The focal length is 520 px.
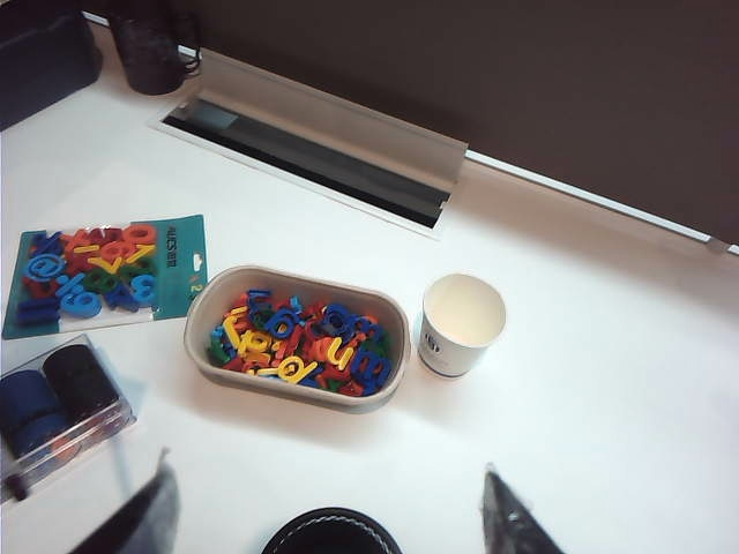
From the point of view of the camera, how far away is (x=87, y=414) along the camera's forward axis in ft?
1.313

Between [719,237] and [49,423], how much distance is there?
27.56 inches

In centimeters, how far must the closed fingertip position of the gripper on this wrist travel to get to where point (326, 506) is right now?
35.2

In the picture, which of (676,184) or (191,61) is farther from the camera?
(191,61)

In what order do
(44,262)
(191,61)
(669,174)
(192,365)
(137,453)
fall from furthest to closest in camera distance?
1. (191,61)
2. (669,174)
3. (44,262)
4. (192,365)
5. (137,453)

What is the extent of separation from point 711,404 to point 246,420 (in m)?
0.438

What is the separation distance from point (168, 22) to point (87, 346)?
16.78 inches

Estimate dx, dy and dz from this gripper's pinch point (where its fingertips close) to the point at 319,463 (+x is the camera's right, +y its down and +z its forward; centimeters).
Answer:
(-3.8, 11.8, 33.8)

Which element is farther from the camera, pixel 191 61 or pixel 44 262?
pixel 191 61

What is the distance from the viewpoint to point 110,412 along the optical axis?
0.410 meters

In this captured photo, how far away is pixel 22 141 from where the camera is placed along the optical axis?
2.039ft

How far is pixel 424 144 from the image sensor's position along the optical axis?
64.2 cm

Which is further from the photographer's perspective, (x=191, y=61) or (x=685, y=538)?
(x=191, y=61)

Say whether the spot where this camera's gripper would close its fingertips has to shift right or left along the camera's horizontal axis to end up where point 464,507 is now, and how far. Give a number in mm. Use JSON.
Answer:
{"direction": "right", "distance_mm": 80}

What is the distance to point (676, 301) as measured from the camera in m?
0.583

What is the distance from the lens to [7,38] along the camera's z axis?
588 mm

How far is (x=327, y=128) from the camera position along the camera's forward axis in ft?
2.236

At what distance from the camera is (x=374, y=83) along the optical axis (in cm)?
64.9

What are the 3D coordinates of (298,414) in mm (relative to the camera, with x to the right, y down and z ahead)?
(-68, 121, 457)

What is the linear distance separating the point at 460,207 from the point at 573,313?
7.13 inches

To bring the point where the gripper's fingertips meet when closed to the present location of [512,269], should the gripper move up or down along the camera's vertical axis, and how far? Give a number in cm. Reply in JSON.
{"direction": "up", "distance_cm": 4.4}

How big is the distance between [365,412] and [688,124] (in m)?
0.430

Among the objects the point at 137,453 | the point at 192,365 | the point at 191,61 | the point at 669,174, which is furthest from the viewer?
the point at 191,61

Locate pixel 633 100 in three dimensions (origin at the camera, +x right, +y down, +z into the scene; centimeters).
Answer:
(26.1, -17.7, 53.7)

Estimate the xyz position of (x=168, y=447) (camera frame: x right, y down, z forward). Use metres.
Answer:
(-0.169, 0.140, 0.429)

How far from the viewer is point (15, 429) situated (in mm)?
388

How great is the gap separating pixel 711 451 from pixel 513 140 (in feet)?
1.256
